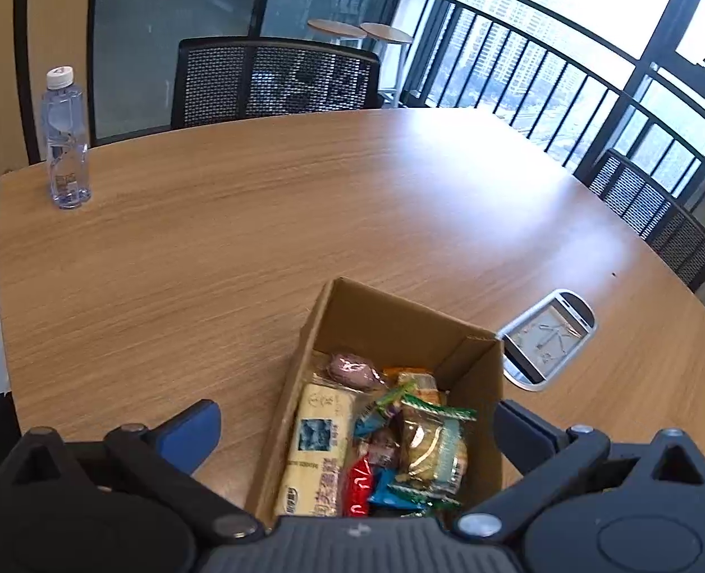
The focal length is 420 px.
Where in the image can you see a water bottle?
(63,137)

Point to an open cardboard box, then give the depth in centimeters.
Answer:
(407, 321), 34.8 centimeters

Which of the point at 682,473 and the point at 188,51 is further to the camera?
the point at 188,51

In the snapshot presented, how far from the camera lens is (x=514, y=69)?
1749mm

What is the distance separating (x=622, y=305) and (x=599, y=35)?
5.469 ft

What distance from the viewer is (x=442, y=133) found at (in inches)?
33.98

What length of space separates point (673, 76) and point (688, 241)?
107.2cm

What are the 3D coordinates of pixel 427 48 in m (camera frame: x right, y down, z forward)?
(0.424, -1.377, 2.114)

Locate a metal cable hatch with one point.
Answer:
[547, 338]

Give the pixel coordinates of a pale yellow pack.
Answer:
[315, 448]

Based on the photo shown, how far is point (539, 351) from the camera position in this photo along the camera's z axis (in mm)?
493

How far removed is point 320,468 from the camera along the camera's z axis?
0.284 metres

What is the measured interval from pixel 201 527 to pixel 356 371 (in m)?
0.294

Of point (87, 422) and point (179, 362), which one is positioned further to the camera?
point (179, 362)

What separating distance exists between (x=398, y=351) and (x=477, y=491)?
0.479 feet

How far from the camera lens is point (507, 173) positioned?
2.699ft

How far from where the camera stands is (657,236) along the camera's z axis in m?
0.931

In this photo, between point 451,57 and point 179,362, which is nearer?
point 179,362

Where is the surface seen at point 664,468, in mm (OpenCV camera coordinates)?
(75, 43, 73)

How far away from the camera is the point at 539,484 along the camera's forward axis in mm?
69

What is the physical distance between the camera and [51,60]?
120.3cm
